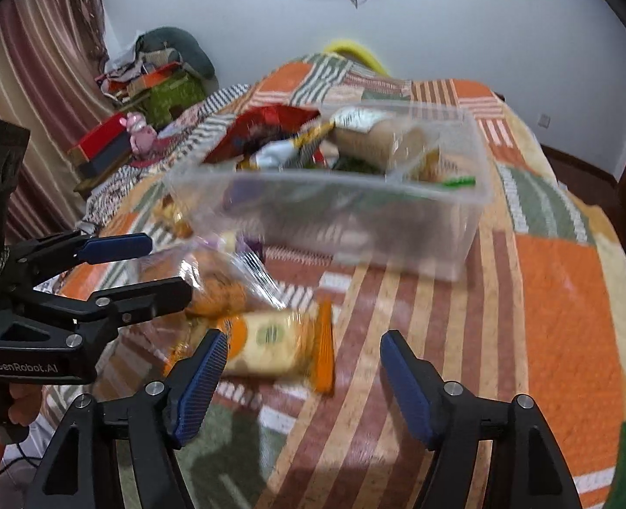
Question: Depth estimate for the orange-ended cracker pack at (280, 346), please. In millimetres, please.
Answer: 133

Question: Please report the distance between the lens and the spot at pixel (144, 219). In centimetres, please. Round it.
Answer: 31

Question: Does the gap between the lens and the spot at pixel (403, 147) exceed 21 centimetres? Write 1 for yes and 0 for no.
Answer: 0

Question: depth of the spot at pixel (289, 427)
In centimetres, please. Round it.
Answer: 12

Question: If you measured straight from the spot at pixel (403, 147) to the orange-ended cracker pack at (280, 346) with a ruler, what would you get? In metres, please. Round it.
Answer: 0.12

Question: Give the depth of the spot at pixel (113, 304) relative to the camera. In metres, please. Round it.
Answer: 0.09

